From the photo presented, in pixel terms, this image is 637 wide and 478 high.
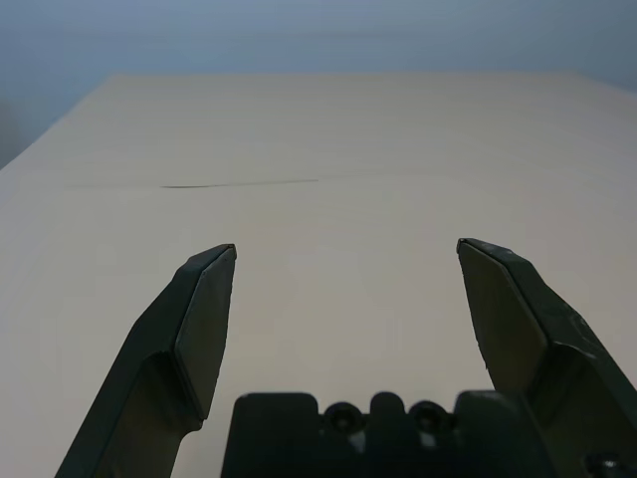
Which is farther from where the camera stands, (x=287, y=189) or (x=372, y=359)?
(x=287, y=189)

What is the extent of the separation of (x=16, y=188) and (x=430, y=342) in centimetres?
44.5

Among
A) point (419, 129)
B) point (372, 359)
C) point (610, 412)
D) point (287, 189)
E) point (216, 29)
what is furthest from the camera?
point (216, 29)

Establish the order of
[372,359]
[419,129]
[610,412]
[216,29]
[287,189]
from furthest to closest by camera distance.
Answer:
[216,29] > [419,129] > [287,189] > [372,359] > [610,412]

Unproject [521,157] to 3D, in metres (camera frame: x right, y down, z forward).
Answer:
(0.277, -0.108, 0.534)

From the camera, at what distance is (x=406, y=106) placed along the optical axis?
0.721 metres

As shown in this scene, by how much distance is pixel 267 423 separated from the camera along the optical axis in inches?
2.38

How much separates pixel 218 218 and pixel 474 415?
0.347 meters

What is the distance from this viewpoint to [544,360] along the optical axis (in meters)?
0.076

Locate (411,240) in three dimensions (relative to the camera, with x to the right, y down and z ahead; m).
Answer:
(0.086, 0.003, 0.361)

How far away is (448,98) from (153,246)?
2.132 ft

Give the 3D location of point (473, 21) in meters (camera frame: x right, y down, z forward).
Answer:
(0.339, -0.471, 0.854)

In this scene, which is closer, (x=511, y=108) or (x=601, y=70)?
(x=511, y=108)

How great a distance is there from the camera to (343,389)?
0.749 ft

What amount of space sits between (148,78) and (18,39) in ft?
0.912

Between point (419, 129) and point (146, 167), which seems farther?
point (419, 129)

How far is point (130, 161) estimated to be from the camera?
19.24 inches

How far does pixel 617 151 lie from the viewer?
0.559 metres

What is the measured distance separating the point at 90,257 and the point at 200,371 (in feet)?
0.929

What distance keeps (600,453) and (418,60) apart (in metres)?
0.954

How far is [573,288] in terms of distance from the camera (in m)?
0.310

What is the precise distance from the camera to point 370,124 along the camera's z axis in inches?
24.92

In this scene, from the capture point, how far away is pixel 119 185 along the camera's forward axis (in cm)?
43.4
